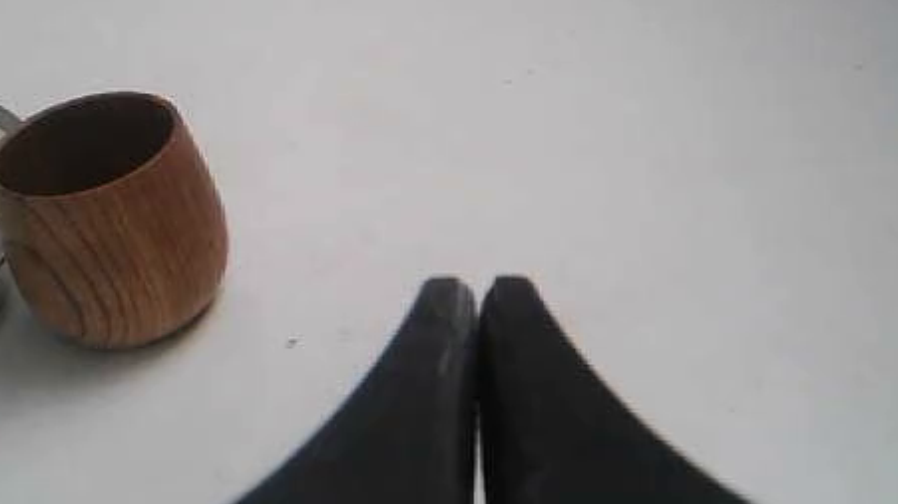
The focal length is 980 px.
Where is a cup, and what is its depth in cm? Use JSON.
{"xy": [108, 222], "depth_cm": 32.9}
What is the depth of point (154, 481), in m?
0.323
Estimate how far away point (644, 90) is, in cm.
49.6
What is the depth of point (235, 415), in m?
0.342
